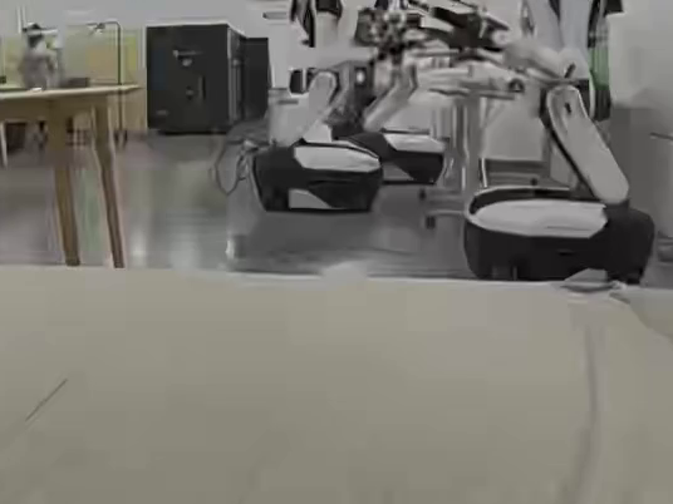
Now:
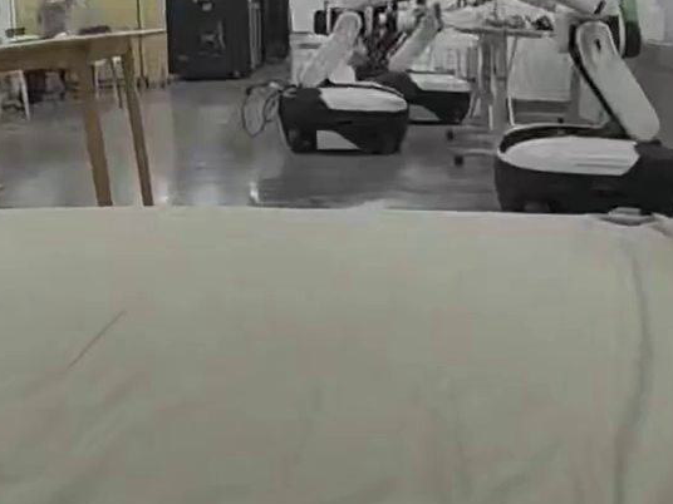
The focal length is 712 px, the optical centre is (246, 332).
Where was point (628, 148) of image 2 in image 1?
[596, 211]
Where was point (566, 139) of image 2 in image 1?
[536, 202]
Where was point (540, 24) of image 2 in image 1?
[512, 86]
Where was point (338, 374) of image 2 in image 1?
[280, 447]
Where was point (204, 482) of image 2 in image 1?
out of view
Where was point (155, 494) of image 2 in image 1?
out of view
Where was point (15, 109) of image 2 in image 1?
out of view
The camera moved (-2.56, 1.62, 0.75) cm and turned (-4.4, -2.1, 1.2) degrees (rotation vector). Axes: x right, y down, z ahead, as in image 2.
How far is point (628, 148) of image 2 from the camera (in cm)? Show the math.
Same point in image 1: (596, 211)
Lens distortion: too large to triangulate
Depth ≈ 224.1 cm
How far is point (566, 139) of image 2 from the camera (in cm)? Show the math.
Same point in image 1: (536, 202)
Lens distortion: too large to triangulate
Depth ≈ 234.7 cm
